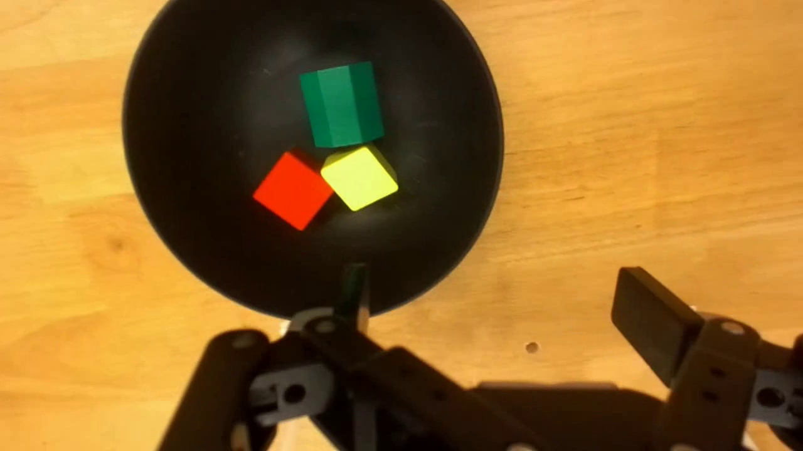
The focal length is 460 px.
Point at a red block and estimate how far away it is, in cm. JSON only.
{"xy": [294, 190], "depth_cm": 25.5}
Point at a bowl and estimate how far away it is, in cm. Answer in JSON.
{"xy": [439, 207], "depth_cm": 26.0}
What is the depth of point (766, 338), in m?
0.328
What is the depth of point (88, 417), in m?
0.333
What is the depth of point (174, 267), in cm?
29.5
